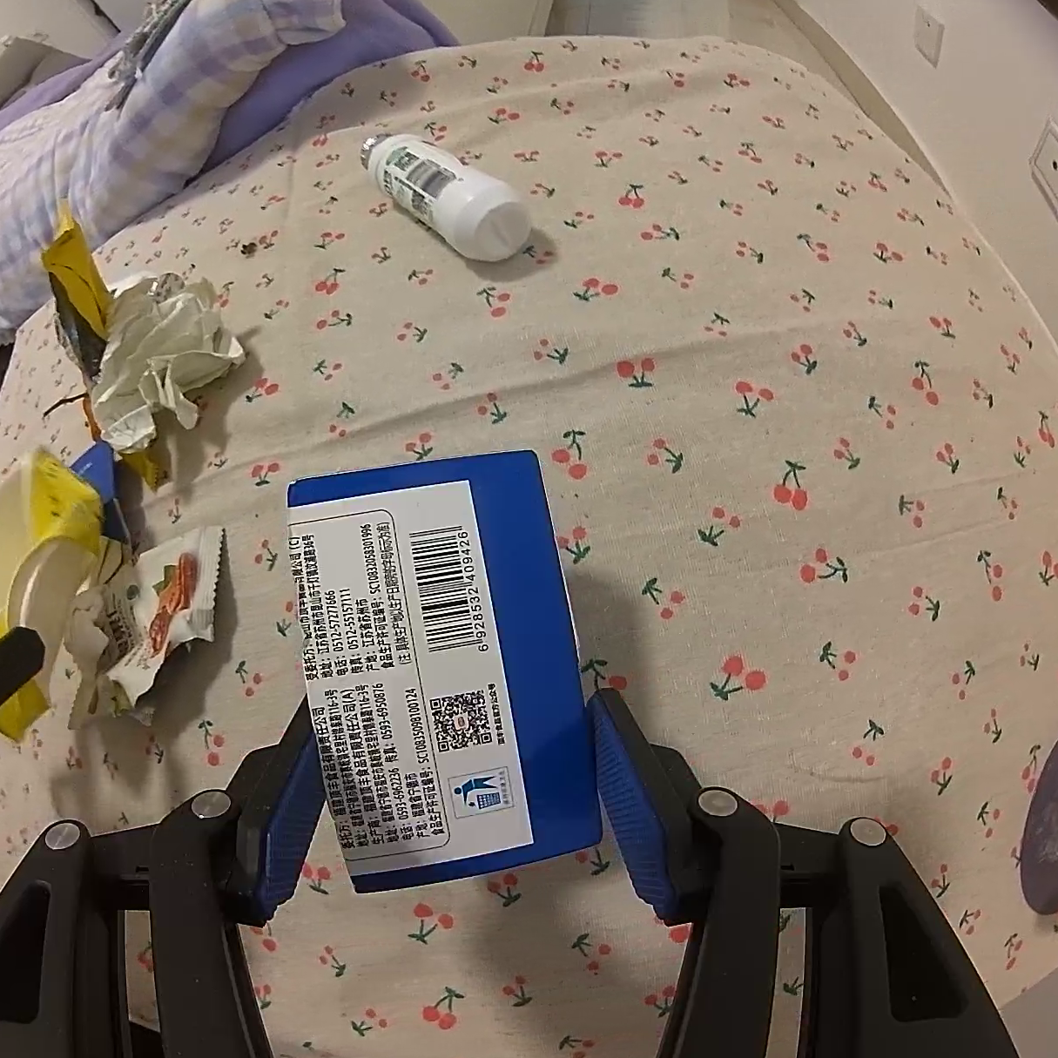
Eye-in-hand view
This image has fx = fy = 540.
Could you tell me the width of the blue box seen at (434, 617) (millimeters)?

About 55 millimeters, judging by the image.

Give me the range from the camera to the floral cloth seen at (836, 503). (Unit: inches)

Depth: 5.9 inches.

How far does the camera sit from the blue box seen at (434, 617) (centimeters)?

Roughly 10.6 centimeters from the viewpoint.

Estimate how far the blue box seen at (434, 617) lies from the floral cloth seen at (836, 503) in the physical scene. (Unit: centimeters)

Looks like 14.1 centimeters.

